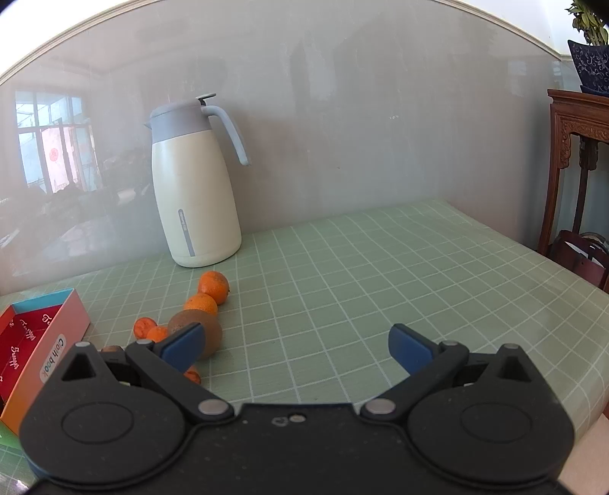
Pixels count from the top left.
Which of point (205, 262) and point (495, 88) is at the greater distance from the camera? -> point (495, 88)
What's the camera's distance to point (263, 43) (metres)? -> 0.419
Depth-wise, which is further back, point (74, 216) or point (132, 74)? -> point (74, 216)
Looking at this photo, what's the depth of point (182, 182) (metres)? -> 0.383
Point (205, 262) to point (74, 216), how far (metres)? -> 0.349
